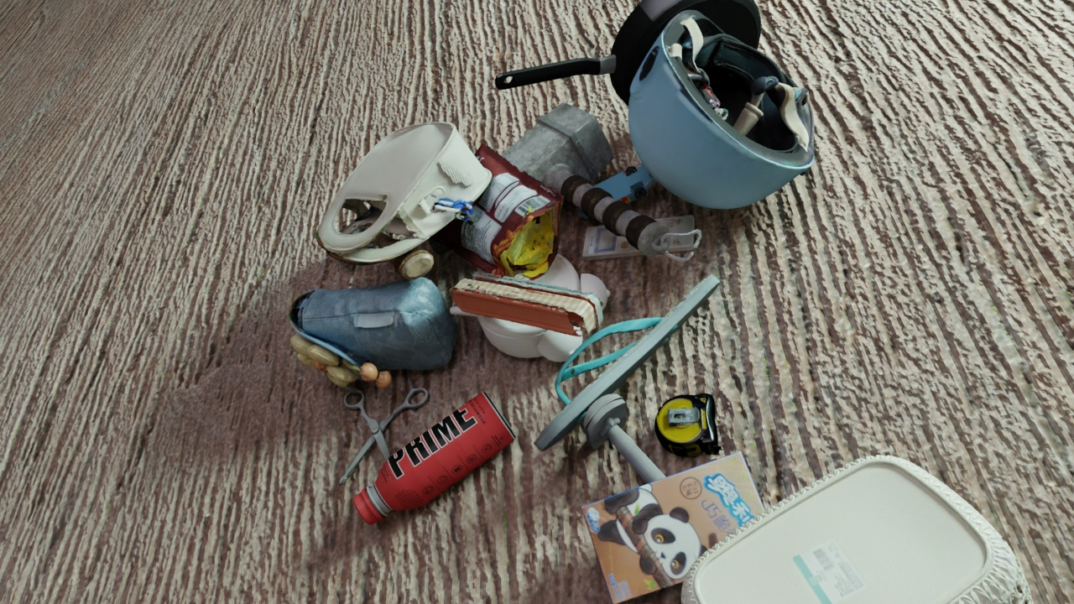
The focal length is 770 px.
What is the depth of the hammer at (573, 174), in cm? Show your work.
Opposite edges: (541, 116), (683, 260)
Actual span across the view ≈ 24.2 cm
Apparent span = √((683 − 541)² + (260 − 116)²) = 202 px
Distance = focal length × actual span ÷ apparent span = 770 × 24.2 ÷ 202 = 92.2 cm
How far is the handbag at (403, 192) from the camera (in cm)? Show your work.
Opposite edges: (329, 253), (464, 140)
Actual span across the view ≈ 20.8 cm
Apparent span = √((464 − 329)² + (253 − 140)²) = 176 px
Distance = focal length × actual span ÷ apparent span = 770 × 20.8 ÷ 176 = 91.0 cm
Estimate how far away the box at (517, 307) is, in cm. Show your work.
Opposite edges: (453, 287), (602, 319)
Actual span across the view ≈ 15.8 cm
Apparent span = √((602 − 453)² + (319 − 287)²) = 152 px
Distance = focal length × actual span ÷ apparent span = 770 × 15.8 ÷ 152 = 80.0 cm
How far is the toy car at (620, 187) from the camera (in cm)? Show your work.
Opposite edges: (602, 190), (645, 168)
Actual span across the view ≈ 6.3 cm
Apparent span = √((645 − 602)² + (190 − 168)²) = 48 px
Distance = focal length × actual span ÷ apparent span = 770 × 6.3 ÷ 48 = 101.1 cm
